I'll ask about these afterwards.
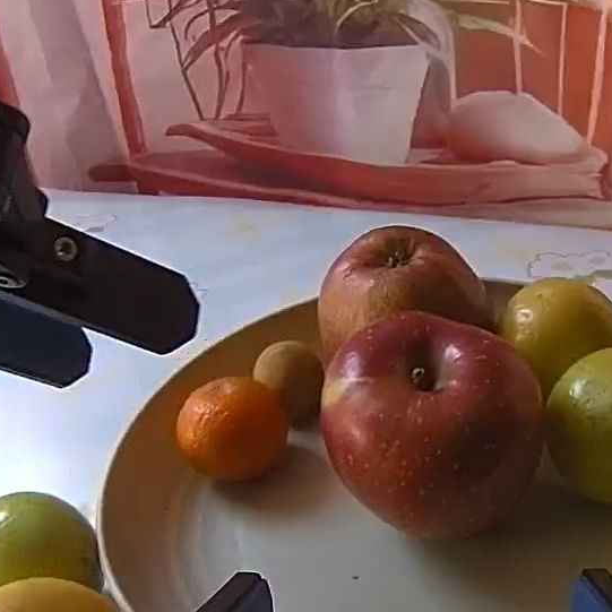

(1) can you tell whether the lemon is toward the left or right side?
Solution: left
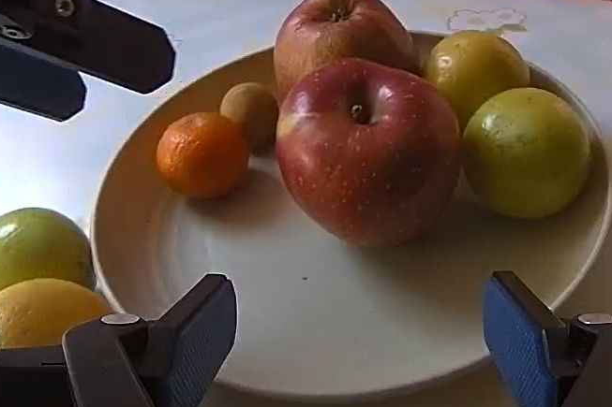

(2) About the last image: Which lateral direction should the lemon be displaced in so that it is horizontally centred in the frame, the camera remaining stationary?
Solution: right
